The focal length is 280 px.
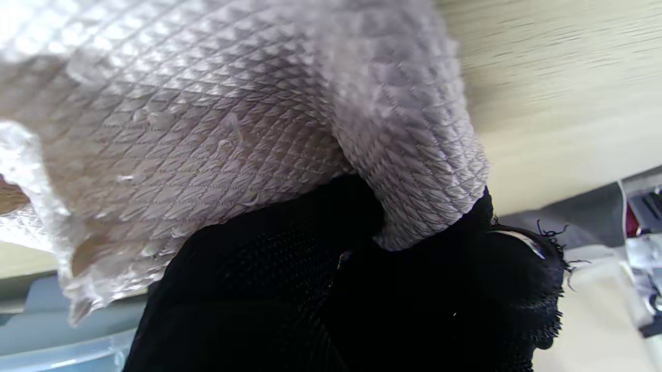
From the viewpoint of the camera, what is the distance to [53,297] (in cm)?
21.9

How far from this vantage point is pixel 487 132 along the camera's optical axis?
139mm

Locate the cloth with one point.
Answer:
[206,128]

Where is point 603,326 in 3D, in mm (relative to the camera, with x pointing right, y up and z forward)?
(486, -233, 478)

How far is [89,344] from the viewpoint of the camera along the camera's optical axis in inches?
7.90

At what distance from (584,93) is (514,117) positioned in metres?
0.027

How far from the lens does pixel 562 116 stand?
0.457 ft

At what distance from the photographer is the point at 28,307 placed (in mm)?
214

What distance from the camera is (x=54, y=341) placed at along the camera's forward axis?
0.195 metres

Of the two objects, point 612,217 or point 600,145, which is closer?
point 600,145

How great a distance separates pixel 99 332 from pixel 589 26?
1.031 feet

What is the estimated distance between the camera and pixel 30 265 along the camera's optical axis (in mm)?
189

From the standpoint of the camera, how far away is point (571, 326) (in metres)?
0.496

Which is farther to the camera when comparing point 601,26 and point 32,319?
point 32,319

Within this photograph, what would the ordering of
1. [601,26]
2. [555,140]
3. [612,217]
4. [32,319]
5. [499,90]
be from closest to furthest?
[601,26]
[499,90]
[555,140]
[32,319]
[612,217]

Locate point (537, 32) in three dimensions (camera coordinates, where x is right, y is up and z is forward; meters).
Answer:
(0.058, 0.042, 0.075)

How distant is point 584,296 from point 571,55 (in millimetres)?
611

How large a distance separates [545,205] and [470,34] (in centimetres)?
62.0
